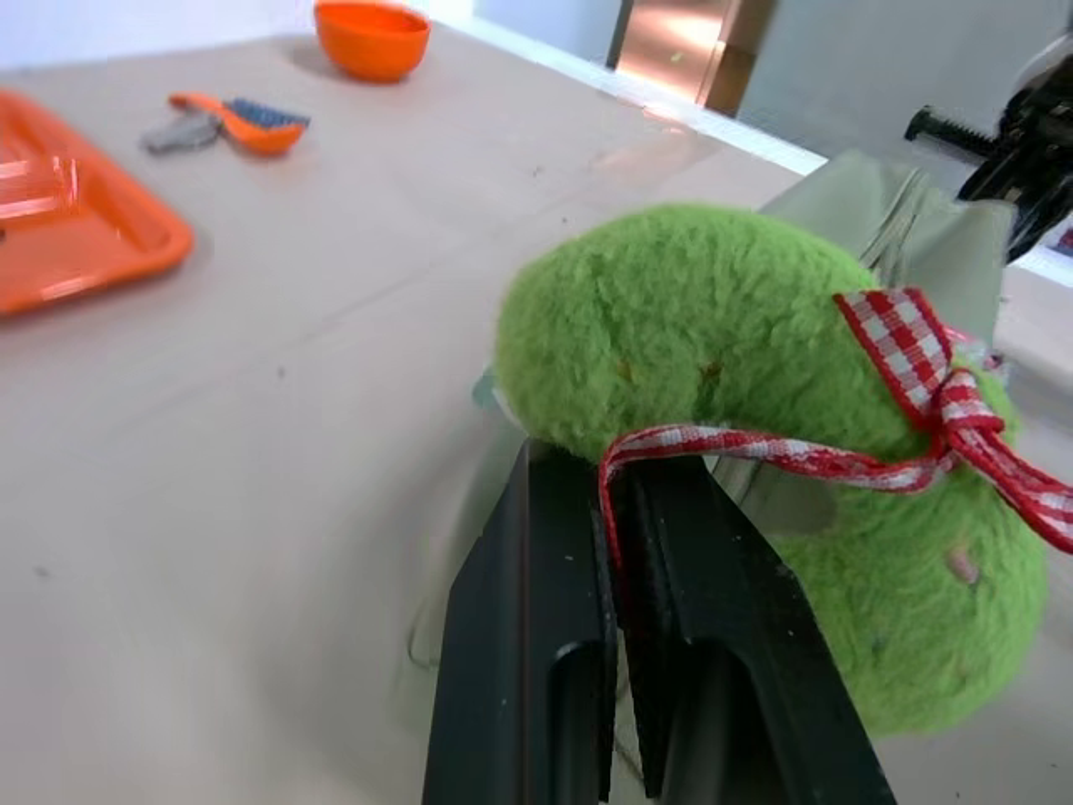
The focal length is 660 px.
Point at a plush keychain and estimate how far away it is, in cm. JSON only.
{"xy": [683, 327], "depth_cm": 8.1}
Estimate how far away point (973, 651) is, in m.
0.08
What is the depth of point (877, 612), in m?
0.08
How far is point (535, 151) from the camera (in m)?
0.56
